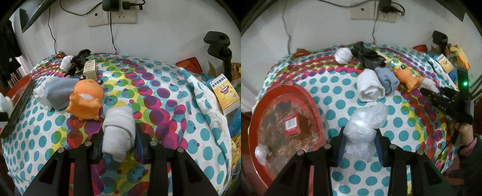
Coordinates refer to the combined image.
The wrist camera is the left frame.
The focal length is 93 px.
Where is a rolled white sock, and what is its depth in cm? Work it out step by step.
Position in the image: (119, 130)
Opposite edges: (103, 133), (135, 134)
Apparent size = √((135 - 103)² + (134 - 133)²) = 32 px
True size ≈ 3.2 cm
Distance = focal length × true size / apparent size = 93 × 3.2 / 32 = 9.3 cm
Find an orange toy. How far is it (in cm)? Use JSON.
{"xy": [85, 98], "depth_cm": 11.7}
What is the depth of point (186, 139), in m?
0.105
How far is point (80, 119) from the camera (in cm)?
13.4
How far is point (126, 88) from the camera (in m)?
0.180
